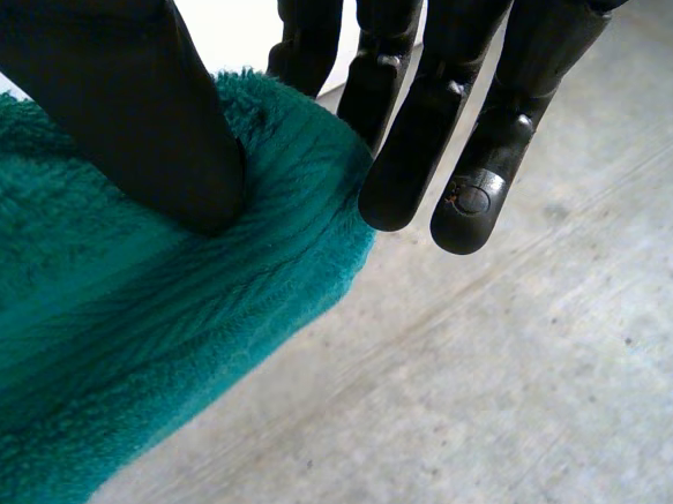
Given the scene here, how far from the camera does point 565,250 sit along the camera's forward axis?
0.836 metres

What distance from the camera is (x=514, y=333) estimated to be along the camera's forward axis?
770 millimetres

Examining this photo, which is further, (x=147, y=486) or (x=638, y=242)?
(x=638, y=242)

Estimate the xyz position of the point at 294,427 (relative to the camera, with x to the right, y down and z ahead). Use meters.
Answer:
(-0.066, 0.276, 0.720)

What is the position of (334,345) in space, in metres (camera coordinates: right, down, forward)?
(-0.004, 0.159, 0.780)

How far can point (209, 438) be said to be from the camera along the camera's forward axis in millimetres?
719

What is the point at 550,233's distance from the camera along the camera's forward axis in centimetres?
85.5

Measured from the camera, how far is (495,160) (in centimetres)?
11.4

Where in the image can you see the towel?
[95, 348]

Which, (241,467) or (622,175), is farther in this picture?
(622,175)

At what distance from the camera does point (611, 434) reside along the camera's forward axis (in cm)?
69.0

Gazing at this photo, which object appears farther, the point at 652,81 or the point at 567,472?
the point at 652,81

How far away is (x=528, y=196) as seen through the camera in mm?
896

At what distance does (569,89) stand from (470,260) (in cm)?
50.6

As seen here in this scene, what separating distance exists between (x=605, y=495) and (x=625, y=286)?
33.9 centimetres

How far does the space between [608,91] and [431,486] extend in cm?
90.7

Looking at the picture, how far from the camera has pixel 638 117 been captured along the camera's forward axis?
0.972 m

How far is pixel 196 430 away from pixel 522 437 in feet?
1.653
